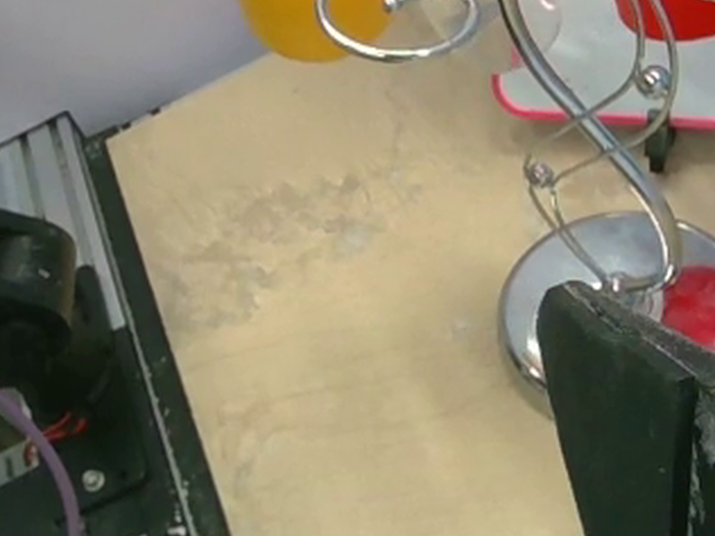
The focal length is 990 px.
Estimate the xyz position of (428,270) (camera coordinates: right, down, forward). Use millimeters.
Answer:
(45, 1, 667)

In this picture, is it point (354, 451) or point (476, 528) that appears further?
point (354, 451)

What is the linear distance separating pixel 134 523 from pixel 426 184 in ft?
1.001

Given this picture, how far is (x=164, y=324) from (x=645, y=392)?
2.000 ft

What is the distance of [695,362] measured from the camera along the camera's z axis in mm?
112

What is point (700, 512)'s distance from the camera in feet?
0.336

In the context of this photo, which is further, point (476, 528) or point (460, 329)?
point (460, 329)

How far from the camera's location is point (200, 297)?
706mm

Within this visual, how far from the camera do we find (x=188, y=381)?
0.665 m

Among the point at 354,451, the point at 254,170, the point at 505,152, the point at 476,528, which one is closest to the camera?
the point at 476,528

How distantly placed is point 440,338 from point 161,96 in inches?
15.76

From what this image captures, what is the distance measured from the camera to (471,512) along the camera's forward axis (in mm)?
562

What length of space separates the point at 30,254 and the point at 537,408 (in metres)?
0.312

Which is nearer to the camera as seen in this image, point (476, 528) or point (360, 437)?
point (476, 528)

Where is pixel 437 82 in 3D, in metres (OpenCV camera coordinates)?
(0.061, -0.145, 0.770)

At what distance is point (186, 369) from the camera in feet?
2.201

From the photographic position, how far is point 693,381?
0.347ft

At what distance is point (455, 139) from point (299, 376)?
8.52 inches

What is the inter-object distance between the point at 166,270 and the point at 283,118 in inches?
6.32

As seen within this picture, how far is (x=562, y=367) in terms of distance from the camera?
0.144 m

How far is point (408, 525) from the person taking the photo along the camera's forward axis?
0.567 meters

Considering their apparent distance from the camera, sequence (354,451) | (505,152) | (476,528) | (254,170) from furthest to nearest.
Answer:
(254,170), (505,152), (354,451), (476,528)

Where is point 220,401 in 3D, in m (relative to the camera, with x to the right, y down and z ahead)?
(-0.091, 0.087, 0.648)
